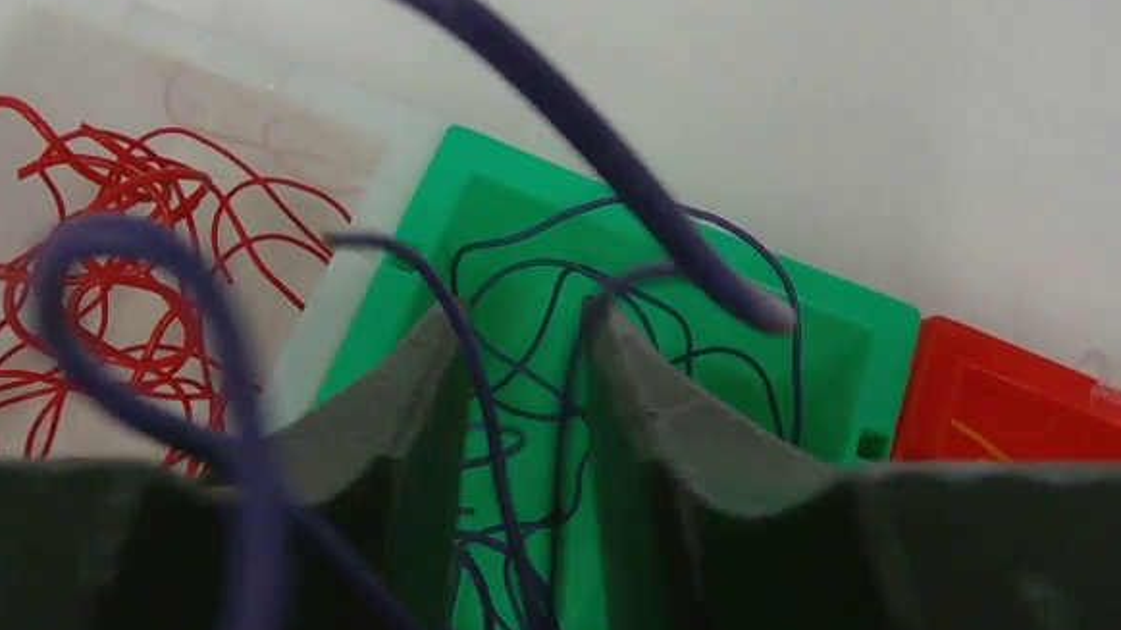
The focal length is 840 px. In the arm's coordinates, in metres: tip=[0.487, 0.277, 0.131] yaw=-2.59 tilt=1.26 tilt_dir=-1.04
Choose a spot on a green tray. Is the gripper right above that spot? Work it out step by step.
Green tray: pixel (492, 187)
Going straight down, the gripper lands at: (505, 406)
Error right in the image ≈ -0.006 m
Error up in the image ≈ 0.040 m
Image right, in the arm's axes = (cos(yaw), sin(yaw)) = (cos(-2.59), sin(-2.59)) = (-0.852, -0.524)
Image up, in the arm's axes = (-sin(yaw), cos(yaw)) = (0.524, -0.852)
Move = error right · image right + error up · image up = -0.006 · (-0.852, -0.524) + 0.040 · (0.524, -0.852) = (0.026, -0.031) m
Target = tip + move = (0.487, 0.277) + (0.026, -0.031) = (0.513, 0.246) m
Length of the move = √(0.026² + (-0.031)²) = 0.040 m
Lined up (within 0.02 m)? 0.040 ≥ 0.02, so no
